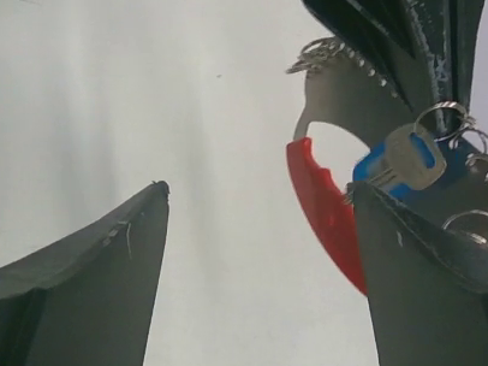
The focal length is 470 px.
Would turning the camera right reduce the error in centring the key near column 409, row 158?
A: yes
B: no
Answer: A
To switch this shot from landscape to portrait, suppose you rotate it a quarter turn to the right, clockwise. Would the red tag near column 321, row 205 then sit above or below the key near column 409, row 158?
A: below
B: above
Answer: B
